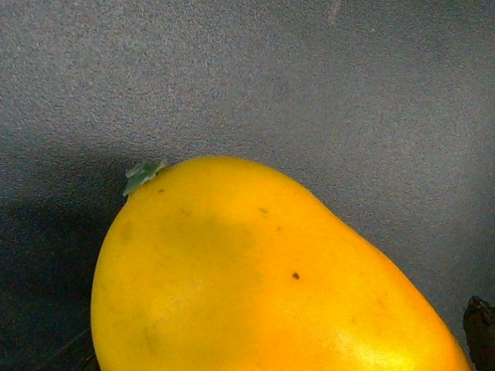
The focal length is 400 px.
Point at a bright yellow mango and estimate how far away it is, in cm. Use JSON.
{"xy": [255, 330], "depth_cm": 6.4}
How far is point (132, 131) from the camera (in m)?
0.094
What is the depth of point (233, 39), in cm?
9.8
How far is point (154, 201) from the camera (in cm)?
7.3
